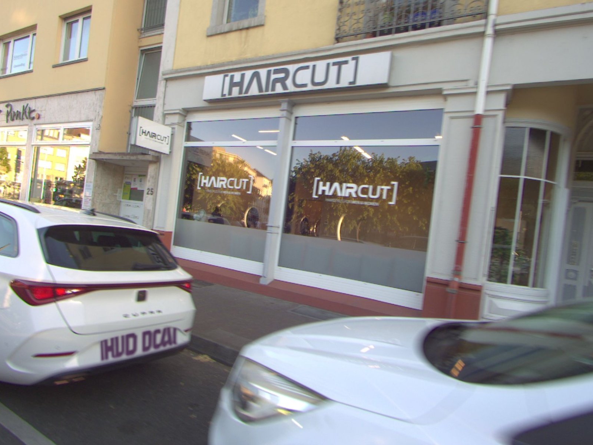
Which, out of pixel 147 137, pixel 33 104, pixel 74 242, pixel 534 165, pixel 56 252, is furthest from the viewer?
pixel 33 104

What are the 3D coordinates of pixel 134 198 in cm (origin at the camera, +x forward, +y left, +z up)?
(1095, 493, 70)

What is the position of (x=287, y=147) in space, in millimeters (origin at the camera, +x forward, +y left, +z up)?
(7136, 181, 1408)

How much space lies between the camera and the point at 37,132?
11.5 metres

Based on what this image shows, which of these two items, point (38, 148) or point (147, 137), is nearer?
point (147, 137)

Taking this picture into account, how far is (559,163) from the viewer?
20.4ft

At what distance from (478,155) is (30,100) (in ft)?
43.7

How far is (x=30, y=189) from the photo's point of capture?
1146 centimetres

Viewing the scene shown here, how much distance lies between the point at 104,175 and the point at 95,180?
0.27 m

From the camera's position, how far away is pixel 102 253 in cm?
283

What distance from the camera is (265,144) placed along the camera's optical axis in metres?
7.45

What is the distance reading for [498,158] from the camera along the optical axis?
5.27m

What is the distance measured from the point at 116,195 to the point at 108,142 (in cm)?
143

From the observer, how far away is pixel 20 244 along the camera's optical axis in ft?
8.56

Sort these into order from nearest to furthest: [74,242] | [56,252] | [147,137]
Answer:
[56,252] < [74,242] < [147,137]

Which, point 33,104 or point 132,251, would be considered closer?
point 132,251

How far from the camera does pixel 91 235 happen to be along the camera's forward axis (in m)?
2.97

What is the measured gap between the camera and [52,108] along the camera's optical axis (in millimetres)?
11062

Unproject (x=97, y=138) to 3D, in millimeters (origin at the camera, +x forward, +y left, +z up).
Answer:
(9878, 5470, 2197)

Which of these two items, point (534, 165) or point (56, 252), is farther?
point (534, 165)

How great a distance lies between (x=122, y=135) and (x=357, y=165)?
7097mm

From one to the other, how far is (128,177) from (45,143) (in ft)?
10.6

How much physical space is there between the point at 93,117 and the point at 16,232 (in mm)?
8616
